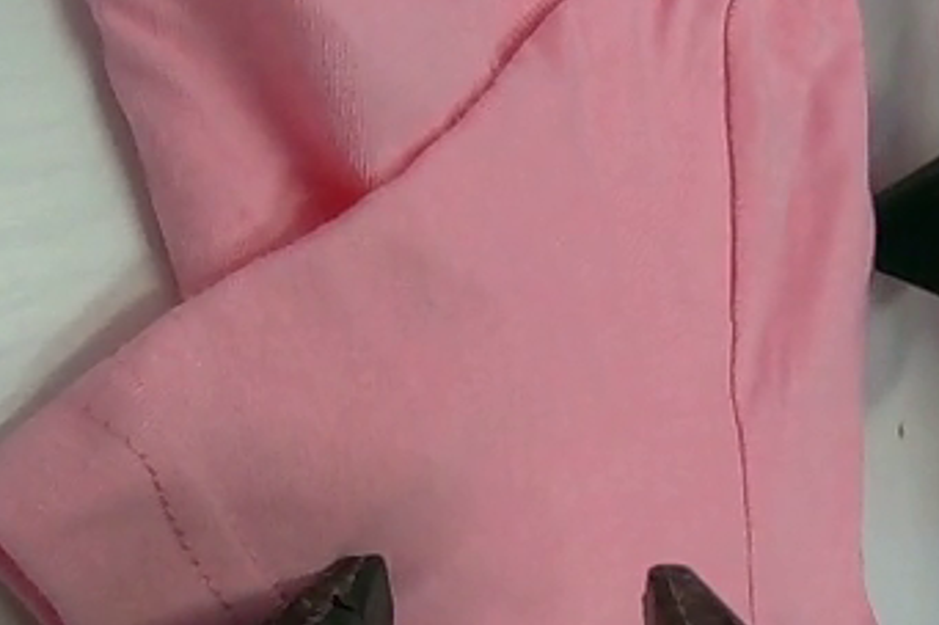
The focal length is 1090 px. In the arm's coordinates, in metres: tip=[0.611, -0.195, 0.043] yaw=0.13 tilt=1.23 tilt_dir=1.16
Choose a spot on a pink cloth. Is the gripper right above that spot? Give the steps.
Pink cloth: pixel (472, 53)
Going straight down, the gripper lands at: (422, 582)
Offset right in the picture ≈ 0.005 m
Offset up in the picture ≈ 0.080 m
Picture right, in the arm's axes = (cos(yaw), sin(yaw)) = (cos(0.13), sin(0.13)) = (0.992, 0.130)
Picture up, in the arm's axes = (-sin(yaw), cos(yaw)) = (-0.130, 0.992)
Move = offset right × picture right + offset up × picture up = 0.005 × (0.992, 0.130) + 0.080 × (-0.130, 0.992) = (-0.005, 0.080) m
Target = tip + move = (0.611, -0.195) + (-0.005, 0.080) = (0.606, -0.115) m
Length of the move = √((-0.005)² + 0.080²) = 0.080 m
Lined up (within 0.02 m)? 0.080 ≥ 0.02, so no
